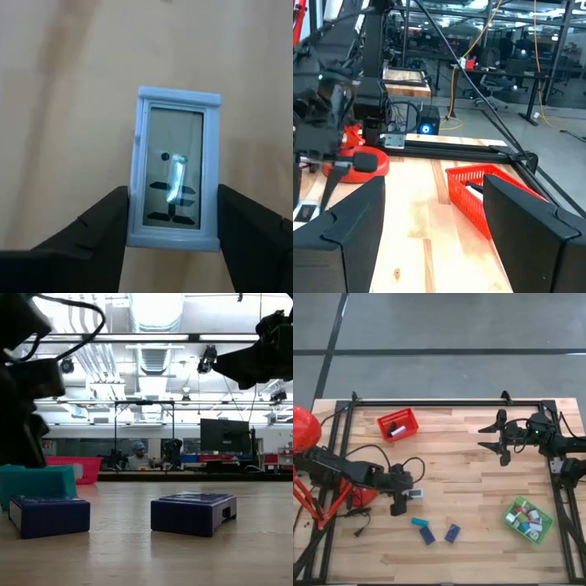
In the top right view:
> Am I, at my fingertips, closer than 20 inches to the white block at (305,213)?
yes
